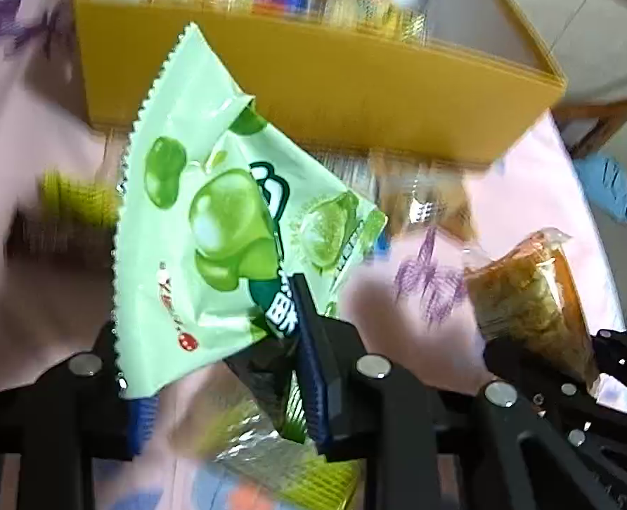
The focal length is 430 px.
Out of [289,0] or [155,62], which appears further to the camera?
[289,0]

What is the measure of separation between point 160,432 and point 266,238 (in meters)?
0.159

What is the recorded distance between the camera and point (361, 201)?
14.4 centimetres

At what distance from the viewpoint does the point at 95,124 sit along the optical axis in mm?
247

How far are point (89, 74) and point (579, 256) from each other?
0.435 m

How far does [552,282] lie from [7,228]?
29.5 centimetres

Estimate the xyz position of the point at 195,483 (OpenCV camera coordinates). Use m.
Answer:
(-0.056, 0.127, 0.206)

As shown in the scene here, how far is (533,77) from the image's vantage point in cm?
24.5

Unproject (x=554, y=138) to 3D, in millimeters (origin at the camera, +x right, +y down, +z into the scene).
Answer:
(280, -114, 426)

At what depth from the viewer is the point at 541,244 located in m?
0.172

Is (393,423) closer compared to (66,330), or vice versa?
(393,423)

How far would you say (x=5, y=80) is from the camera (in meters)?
0.251

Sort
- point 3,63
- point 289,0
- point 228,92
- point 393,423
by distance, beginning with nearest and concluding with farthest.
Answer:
point 393,423 < point 228,92 < point 3,63 < point 289,0

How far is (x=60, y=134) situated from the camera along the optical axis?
0.252 m

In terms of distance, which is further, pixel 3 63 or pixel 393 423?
pixel 3 63

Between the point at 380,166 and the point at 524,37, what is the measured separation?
0.538ft

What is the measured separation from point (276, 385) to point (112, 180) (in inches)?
7.50

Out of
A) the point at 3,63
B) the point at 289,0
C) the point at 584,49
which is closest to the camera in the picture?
the point at 3,63

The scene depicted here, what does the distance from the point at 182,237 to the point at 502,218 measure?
0.323 m

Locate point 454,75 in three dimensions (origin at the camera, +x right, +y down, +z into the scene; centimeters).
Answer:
(9.0, -10.3, 23.7)

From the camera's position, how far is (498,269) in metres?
0.182

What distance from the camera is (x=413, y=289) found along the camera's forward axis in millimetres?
295

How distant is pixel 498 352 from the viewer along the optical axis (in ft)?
0.596
